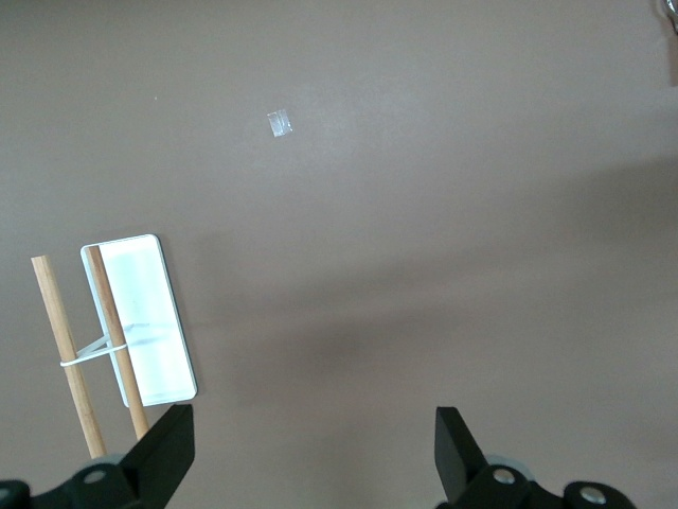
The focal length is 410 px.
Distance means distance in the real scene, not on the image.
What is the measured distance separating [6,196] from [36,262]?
18.8 cm

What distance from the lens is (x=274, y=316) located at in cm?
55.8

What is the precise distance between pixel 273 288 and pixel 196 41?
322mm

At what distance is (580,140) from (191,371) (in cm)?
59.8

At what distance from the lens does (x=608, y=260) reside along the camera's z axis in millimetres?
544

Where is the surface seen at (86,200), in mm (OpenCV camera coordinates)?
(-334, -76, 531)

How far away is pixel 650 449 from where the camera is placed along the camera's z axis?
591mm

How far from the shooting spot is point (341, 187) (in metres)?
0.53

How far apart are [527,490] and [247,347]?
0.50 m

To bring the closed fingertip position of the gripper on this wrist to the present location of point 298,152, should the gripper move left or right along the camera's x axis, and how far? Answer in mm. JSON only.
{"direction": "left", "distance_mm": 46}

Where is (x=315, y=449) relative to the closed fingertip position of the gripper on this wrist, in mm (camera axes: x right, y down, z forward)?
(-29, 213, 428)

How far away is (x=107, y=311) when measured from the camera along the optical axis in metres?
0.45

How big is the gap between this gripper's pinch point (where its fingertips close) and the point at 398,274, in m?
0.40

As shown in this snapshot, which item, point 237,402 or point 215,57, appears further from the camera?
point 237,402

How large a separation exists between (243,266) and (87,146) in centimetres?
24.8

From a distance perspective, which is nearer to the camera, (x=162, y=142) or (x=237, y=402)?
(x=162, y=142)

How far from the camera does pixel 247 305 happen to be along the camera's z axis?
555mm

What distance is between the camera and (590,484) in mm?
100

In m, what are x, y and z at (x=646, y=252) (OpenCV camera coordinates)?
(0.406, -0.008, 0.542)

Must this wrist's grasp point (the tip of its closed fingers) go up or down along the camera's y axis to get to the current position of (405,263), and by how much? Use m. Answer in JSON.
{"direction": "up", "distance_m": 0.056}

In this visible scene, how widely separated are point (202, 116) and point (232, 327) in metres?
0.28

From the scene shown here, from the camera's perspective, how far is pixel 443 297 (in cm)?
55.3

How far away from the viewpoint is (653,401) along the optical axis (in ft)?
1.90

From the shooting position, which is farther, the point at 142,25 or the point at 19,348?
the point at 19,348

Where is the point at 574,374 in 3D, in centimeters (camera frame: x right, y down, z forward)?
(32.6, 16.2, 57.2)
